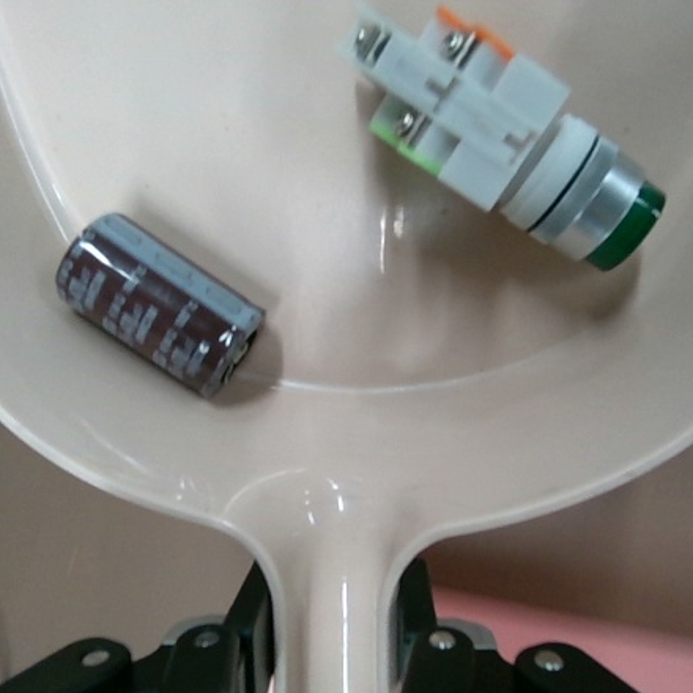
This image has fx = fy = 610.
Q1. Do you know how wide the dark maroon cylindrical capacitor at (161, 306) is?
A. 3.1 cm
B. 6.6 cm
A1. A.

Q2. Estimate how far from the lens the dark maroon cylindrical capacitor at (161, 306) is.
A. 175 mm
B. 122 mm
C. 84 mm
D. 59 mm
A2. A.

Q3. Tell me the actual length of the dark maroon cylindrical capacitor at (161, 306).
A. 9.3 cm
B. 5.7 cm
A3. B.

